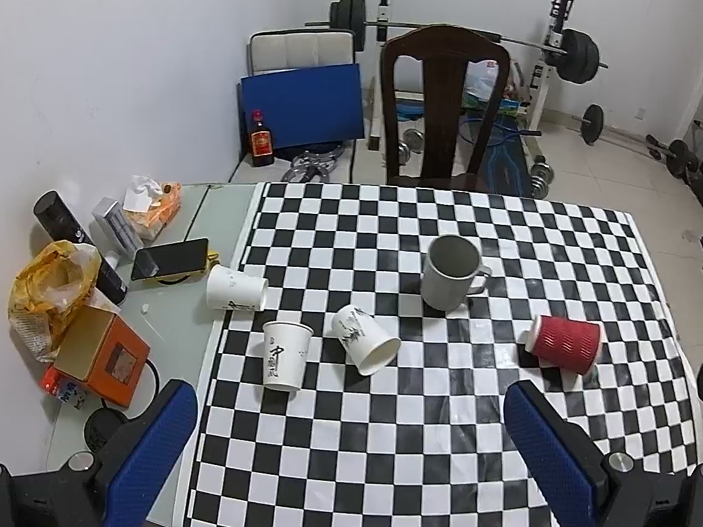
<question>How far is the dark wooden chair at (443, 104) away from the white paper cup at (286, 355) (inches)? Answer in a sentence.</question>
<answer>The vector from the dark wooden chair at (443, 104) to the white paper cup at (286, 355) has a length of 40.1 in.</answer>
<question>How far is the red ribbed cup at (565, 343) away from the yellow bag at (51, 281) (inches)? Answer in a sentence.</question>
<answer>The vector from the red ribbed cup at (565, 343) to the yellow bag at (51, 281) has a length of 35.8 in.</answer>
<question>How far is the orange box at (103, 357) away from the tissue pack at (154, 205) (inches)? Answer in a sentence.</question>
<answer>The vector from the orange box at (103, 357) to the tissue pack at (154, 205) has a length of 15.9 in.</answer>
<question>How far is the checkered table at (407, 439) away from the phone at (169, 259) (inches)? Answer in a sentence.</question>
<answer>The vector from the checkered table at (407, 439) to the phone at (169, 259) has a length of 24.2 in.</answer>
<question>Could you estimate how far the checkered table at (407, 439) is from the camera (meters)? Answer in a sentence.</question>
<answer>The distance between the lens and the checkered table at (407, 439) is 0.592 m.</answer>
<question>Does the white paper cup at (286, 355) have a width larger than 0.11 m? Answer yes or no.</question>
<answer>No</answer>
